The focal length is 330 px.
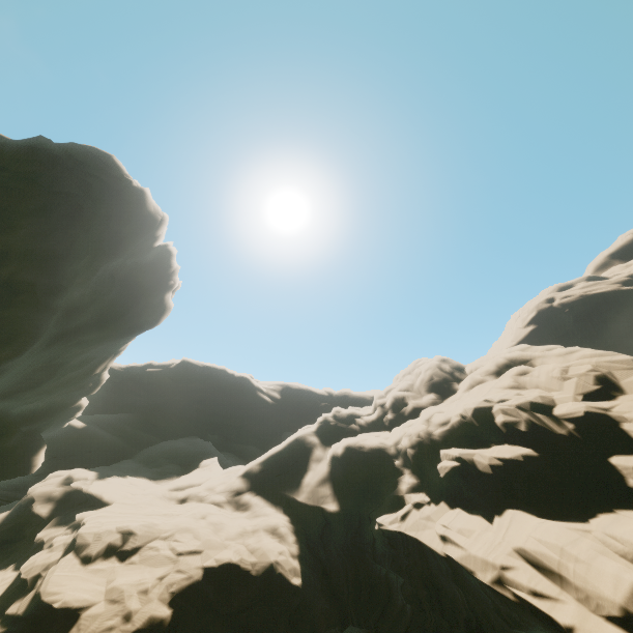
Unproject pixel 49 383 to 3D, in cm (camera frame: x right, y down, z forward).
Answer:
(-1747, 442, 2155)

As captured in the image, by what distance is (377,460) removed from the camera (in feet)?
82.6

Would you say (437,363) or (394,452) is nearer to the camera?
(394,452)

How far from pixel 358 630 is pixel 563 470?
47.6 feet

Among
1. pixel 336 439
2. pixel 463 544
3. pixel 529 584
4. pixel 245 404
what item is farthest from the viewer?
pixel 245 404

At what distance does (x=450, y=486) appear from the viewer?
60.6 feet

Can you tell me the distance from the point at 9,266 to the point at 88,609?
15.5m

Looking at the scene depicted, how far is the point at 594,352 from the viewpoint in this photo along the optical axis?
2080 cm

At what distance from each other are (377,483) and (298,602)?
8.70m

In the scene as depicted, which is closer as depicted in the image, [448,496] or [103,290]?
[448,496]

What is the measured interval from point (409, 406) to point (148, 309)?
2308cm

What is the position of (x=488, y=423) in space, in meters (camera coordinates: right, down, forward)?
(9.74, 6.06, 18.86)

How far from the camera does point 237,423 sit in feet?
170

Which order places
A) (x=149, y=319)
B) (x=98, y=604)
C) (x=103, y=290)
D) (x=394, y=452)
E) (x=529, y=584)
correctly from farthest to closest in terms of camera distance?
1. (x=394, y=452)
2. (x=149, y=319)
3. (x=103, y=290)
4. (x=98, y=604)
5. (x=529, y=584)

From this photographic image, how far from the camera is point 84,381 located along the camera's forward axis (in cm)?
2510

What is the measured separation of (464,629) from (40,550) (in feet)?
76.9

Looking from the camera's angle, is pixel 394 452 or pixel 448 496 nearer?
pixel 448 496

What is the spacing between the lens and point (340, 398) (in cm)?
6629

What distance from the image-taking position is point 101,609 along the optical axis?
1508 cm

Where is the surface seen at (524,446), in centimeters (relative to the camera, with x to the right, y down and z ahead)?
(1024, 638, 1640)

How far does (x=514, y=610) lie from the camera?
1199 cm

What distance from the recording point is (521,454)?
15.6 m

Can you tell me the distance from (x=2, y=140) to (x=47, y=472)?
3195 cm
